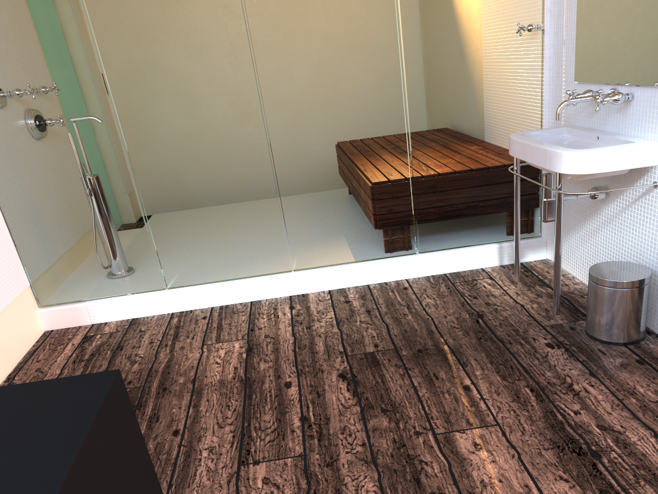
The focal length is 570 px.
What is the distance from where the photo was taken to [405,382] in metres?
2.17

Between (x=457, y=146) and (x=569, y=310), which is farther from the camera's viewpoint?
(x=457, y=146)

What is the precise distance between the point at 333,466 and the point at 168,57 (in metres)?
1.94

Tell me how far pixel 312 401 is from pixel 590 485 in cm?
96

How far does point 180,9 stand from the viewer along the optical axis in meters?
2.55

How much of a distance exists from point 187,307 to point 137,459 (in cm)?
222

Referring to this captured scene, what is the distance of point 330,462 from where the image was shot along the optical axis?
70.9 inches

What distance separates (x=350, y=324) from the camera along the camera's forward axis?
8.78 feet

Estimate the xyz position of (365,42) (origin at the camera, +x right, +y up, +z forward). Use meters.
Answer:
(0.17, 1.07, 2.67)

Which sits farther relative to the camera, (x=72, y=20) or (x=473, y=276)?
(x=473, y=276)

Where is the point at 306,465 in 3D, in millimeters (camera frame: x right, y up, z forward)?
(-70, -619, 1804)

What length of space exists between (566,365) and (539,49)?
5.10 feet

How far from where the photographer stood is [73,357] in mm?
2700

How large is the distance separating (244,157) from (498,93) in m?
1.29

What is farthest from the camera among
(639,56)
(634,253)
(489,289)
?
(489,289)

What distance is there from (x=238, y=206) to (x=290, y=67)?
719 millimetres

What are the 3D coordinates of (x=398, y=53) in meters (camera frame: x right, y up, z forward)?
(0.33, 1.02, 2.70)

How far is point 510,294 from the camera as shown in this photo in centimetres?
277

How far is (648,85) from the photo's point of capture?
204 centimetres

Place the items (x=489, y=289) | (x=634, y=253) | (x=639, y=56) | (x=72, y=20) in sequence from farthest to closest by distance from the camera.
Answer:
(x=489, y=289) → (x=72, y=20) → (x=634, y=253) → (x=639, y=56)

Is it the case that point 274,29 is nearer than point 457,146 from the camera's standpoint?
Yes

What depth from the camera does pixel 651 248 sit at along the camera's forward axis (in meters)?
2.21

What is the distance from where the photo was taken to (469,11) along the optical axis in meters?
2.67
